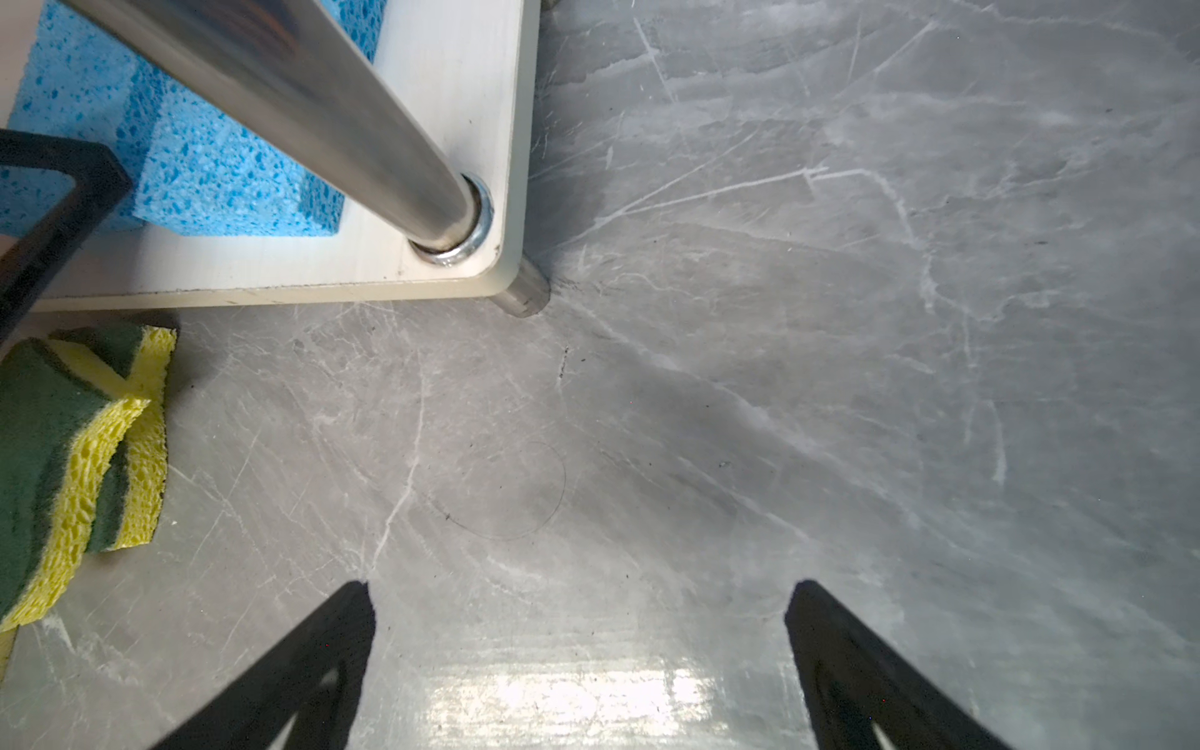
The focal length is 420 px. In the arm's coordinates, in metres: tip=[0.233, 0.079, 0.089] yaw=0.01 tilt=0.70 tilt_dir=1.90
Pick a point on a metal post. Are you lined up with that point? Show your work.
Metal post: pixel (293, 110)
Going straight down, the gripper lands at: (632, 535)
Error right in the picture ≈ -0.044 m
Error up in the picture ≈ 0.091 m
Picture right, in the arm's axes = (cos(yaw), sin(yaw)) = (cos(0.01), sin(0.01)) = (1.000, 0.010)
Picture up, in the arm's axes = (-sin(yaw), cos(yaw)) = (-0.010, 1.000)
Move = error right × picture right + error up × picture up = -0.044 × (1.000, 0.010) + 0.091 × (-0.010, 1.000) = (-0.045, 0.091) m
Target = tip + move = (0.233, 0.079) + (-0.045, 0.091) = (0.188, 0.170) m
Distance to move = √((-0.045)² + 0.091²) = 0.102 m
Lined up (within 0.02 m)? 0.102 ≥ 0.02, so no
